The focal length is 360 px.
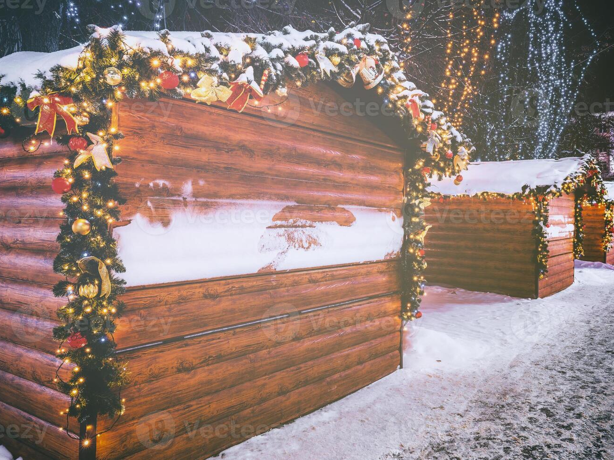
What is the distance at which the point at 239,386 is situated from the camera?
3.46 meters

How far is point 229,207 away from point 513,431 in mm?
3846

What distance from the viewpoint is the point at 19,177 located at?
3.20 meters

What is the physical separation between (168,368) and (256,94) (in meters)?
2.33

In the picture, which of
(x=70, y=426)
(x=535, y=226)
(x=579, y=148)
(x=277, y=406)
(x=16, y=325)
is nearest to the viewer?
(x=70, y=426)

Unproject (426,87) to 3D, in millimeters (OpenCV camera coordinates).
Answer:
(4767, -5667, 14397)

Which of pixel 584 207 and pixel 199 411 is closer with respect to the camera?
pixel 199 411

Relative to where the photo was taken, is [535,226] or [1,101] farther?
[535,226]

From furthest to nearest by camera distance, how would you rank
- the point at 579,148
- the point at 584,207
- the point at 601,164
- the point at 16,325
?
the point at 579,148 > the point at 584,207 > the point at 601,164 > the point at 16,325

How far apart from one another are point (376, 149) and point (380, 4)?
28.9ft

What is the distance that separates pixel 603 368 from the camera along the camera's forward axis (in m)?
5.66

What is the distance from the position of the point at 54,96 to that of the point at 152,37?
2.49 feet

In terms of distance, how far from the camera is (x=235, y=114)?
11.1 ft

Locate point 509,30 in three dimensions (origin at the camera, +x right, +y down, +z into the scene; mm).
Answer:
(10048, -9890, 17893)

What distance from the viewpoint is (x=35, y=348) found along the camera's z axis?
3.00 metres

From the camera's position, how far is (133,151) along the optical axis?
276cm

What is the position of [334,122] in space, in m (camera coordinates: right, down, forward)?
(0.33, -1.28, 4.35)

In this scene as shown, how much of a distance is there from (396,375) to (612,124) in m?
37.6

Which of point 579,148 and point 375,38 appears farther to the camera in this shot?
point 579,148

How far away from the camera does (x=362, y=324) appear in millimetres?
4855

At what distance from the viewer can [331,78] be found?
148 inches

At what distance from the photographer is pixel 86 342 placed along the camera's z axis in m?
2.47

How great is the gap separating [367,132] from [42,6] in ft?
26.0
